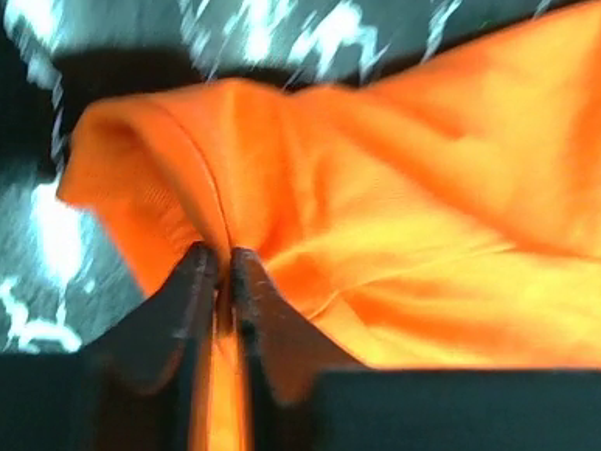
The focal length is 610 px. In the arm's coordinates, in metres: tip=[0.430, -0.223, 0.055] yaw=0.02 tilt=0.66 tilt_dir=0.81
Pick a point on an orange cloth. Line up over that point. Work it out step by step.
Orange cloth: at (511, 204)
Spot straight below the gripper: (224, 261)
Error right in the picture ~ 0.140 m
Error up in the picture ~ -0.025 m (measured in the arm's xy plane; from this camera angle, the point appears above the landing spot)
Picture right, in the arm's axes = (cos(yaw), sin(yaw)) = (cos(0.02), sin(0.02)) = (1.000, 0.020)
Picture up, in the arm's axes = (-sin(yaw), cos(yaw)) = (-0.020, 1.000)
Move = error right * picture right + error up * picture up = 0.140 * (1.000, 0.020) + (-0.025) * (-0.020, 1.000) = (0.141, -0.022) m
Goal = tip + move = (0.430, -0.223) + (0.141, -0.022) = (0.571, -0.245) m
Distance to move = sqrt(0.141**2 + (-0.022)**2) = 0.143 m
Lined up before the move (within 0.02 m)? 0.143 >= 0.02, so no
